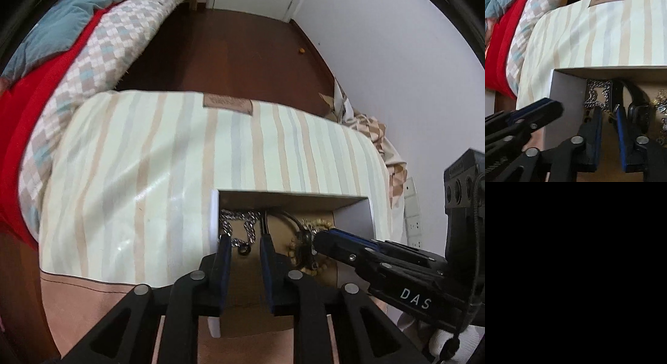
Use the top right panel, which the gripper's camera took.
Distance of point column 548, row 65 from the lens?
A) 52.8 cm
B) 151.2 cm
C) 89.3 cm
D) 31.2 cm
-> D
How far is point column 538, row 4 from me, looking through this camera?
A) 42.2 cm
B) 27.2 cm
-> A
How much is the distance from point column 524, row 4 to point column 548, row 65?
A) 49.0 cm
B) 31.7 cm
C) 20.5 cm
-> B
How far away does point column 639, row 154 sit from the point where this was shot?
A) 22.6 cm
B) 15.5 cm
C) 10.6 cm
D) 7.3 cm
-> D
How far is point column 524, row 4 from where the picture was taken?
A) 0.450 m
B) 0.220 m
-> A
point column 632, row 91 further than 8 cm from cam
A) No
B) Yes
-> B
